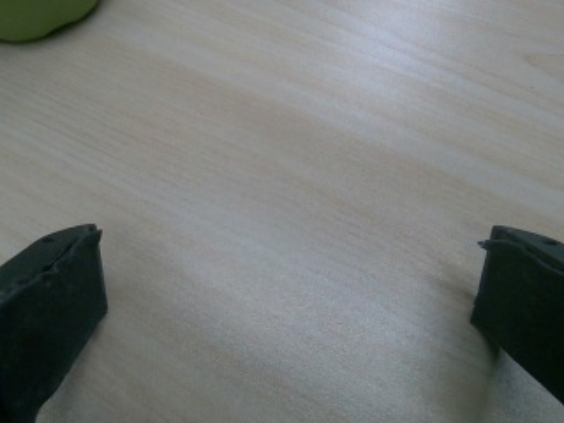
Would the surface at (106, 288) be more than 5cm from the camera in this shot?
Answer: Yes.
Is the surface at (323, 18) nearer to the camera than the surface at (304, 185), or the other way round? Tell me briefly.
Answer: That's the surface at (304, 185).
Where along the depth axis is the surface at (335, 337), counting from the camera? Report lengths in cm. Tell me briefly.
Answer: Somewhere near 9.7cm.
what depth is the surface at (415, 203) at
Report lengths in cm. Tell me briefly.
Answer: Maybe 11.6cm.
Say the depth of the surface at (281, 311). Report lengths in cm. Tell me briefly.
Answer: Estimated at 9.9cm.
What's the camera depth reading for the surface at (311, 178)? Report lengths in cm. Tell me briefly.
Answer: Roughly 11.7cm.
